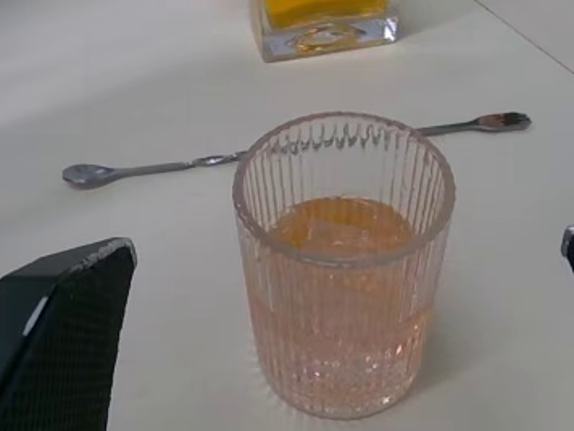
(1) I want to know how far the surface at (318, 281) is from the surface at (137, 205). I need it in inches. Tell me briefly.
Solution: roughly 6.2 inches
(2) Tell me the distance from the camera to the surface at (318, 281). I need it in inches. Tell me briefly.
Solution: I'd estimate 7.2 inches.
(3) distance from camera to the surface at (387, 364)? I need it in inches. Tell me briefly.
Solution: About 8.7 inches from the camera.
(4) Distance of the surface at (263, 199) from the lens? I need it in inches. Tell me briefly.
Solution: 8.5 inches from the camera.
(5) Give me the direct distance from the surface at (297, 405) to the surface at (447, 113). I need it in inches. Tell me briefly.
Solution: Just about 7.7 inches.
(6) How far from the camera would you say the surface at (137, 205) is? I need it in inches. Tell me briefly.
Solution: About 12.4 inches.
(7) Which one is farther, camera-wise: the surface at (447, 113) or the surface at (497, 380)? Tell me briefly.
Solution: The surface at (447, 113) is deeper.
